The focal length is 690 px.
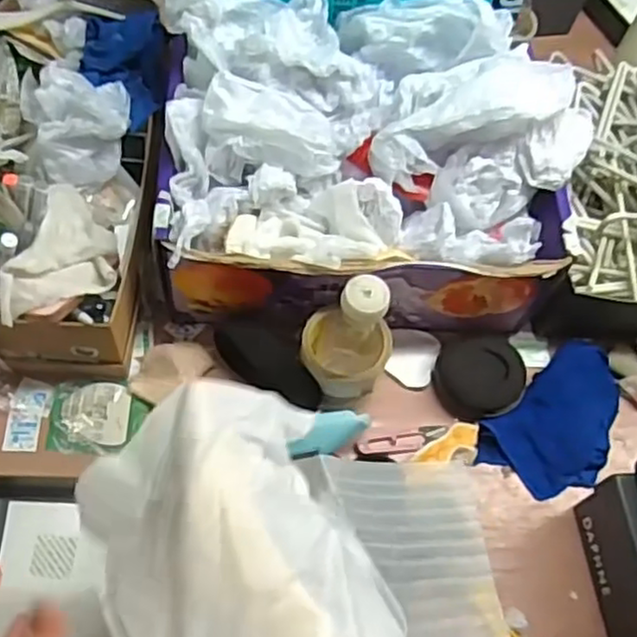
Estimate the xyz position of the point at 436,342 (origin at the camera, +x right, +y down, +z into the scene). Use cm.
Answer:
(12.8, 2.9, 78.4)

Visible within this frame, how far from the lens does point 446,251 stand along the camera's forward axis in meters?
0.695

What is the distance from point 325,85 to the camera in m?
0.708

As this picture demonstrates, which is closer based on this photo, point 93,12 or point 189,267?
point 189,267

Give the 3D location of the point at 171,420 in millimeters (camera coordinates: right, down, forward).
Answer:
(-93, 65, 427)

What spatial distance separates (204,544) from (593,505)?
1.527 ft

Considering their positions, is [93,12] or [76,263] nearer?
[76,263]

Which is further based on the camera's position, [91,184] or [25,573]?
[91,184]

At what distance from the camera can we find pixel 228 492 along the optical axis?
37.2 cm

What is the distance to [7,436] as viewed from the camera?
679mm

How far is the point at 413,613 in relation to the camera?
594 millimetres

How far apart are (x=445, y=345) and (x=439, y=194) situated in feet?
0.567

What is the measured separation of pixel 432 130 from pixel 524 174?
98 mm

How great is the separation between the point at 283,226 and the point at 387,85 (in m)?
0.189

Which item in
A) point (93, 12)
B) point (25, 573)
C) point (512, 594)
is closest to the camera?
point (25, 573)

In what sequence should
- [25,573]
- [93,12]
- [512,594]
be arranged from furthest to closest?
[93,12], [512,594], [25,573]

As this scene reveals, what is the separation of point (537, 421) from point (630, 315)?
15.3 centimetres

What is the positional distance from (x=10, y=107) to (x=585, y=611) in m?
0.781

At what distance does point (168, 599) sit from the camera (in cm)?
35.2

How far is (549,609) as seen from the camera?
0.671 metres

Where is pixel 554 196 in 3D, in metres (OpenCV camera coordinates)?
(0.231, -0.118, 0.723)

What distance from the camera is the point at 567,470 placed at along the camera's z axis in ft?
2.374

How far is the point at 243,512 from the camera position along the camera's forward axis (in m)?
0.367
